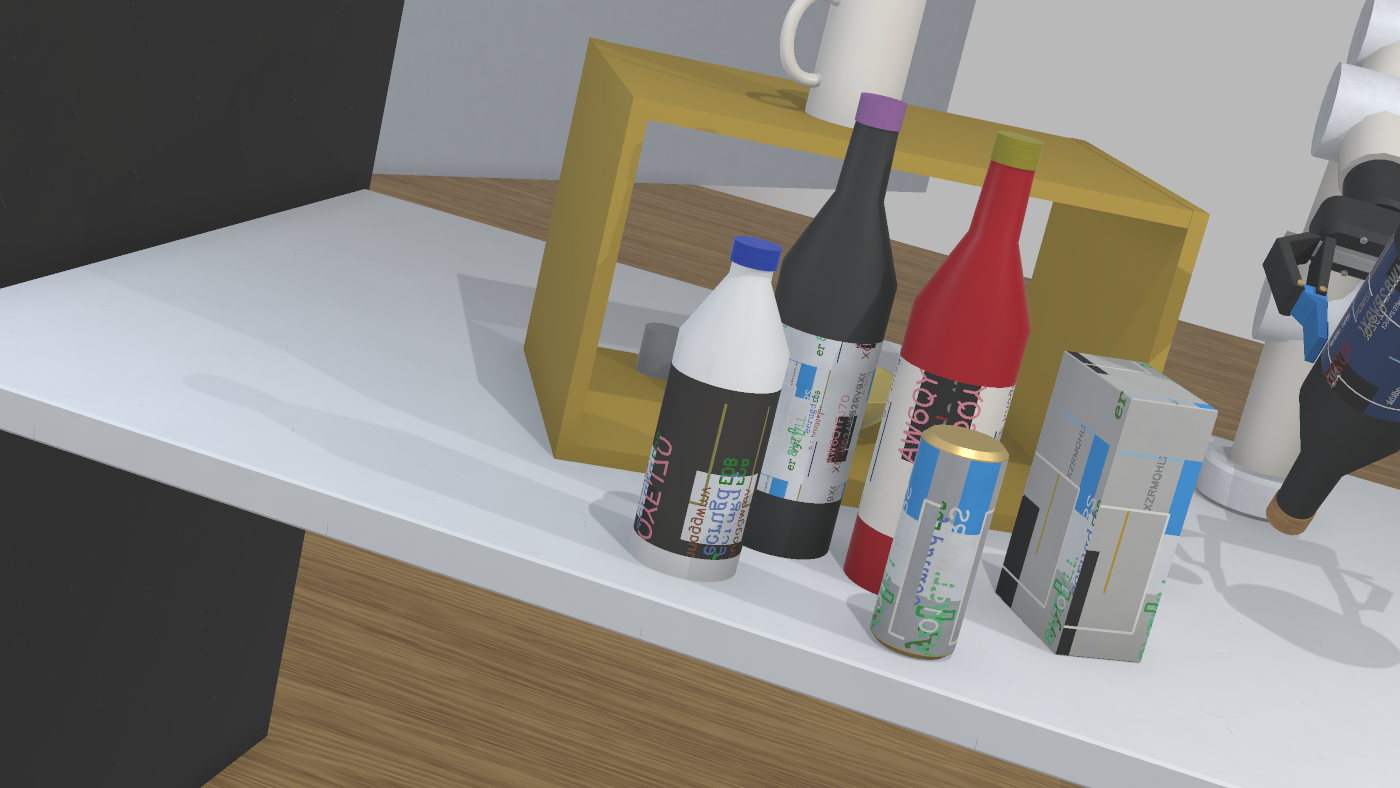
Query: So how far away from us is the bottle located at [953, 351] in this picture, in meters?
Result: 1.29 m
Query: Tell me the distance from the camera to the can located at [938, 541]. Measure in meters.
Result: 1.23 m
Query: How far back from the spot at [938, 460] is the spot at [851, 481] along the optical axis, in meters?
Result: 0.30 m
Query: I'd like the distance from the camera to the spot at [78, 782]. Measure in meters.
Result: 1.90 m
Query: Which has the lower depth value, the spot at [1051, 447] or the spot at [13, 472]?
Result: The spot at [1051, 447]
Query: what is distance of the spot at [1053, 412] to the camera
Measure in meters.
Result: 1.35 m
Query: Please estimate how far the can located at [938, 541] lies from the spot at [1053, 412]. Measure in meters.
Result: 0.17 m
